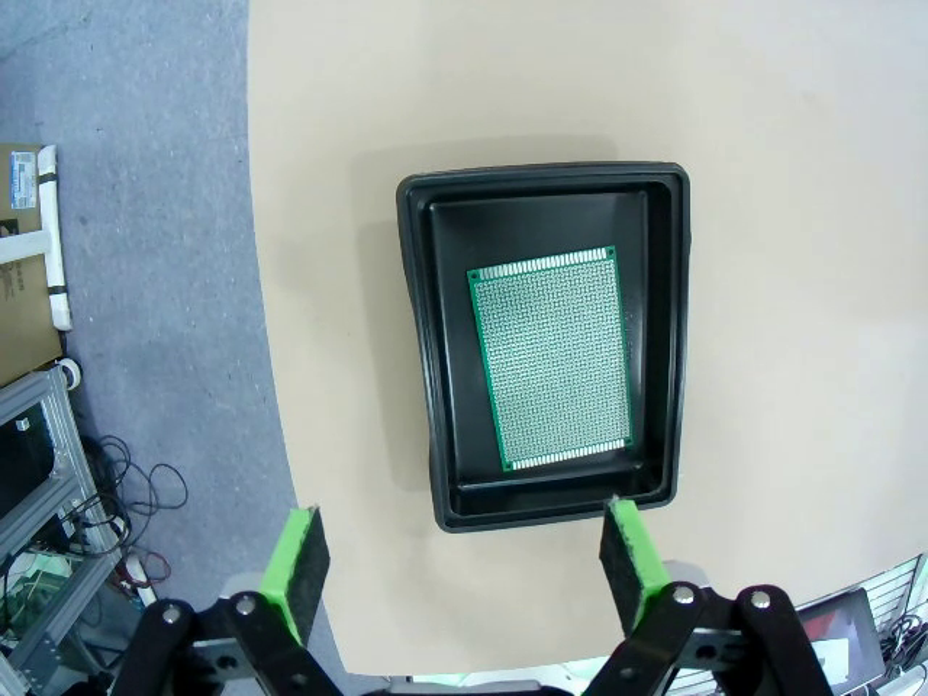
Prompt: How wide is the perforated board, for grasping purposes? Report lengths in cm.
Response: 8.0

